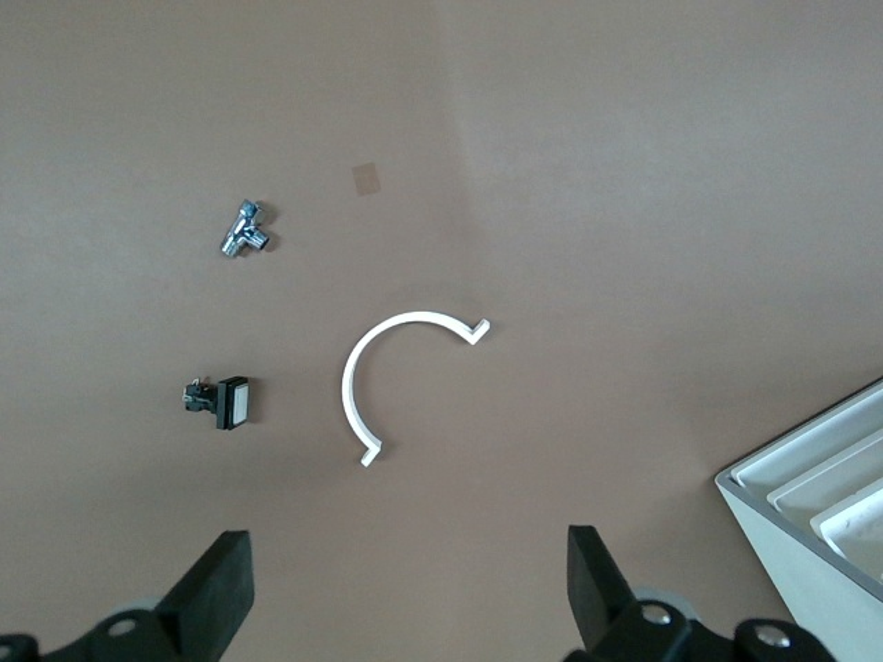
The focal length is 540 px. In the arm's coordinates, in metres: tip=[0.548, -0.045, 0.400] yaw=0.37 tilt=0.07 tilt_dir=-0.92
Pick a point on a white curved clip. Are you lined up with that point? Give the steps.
White curved clip: at (431, 317)
Where the gripper would land: (429, 338)
Gap right in the picture ~ 0.002 m
Gap up in the picture ~ 0.023 m
Picture right, in the arm's axes = (cos(yaw), sin(yaw)) = (cos(0.37), sin(0.37)) = (0.932, 0.362)
Picture up, in the arm's axes = (-sin(yaw), cos(yaw)) = (-0.362, 0.932)
Move = gap right * picture right + gap up * picture up = 0.002 * (0.932, 0.362) + 0.023 * (-0.362, 0.932) = (-0.006, 0.022) m
New position = tip + move = (0.548, -0.045) + (-0.006, 0.022) = (0.542, -0.023) m
Distance to move = sqrt((-0.006)**2 + 0.022**2) = 0.023 m
Lined up (within 0.02 m)? 0.023 >= 0.02, so no
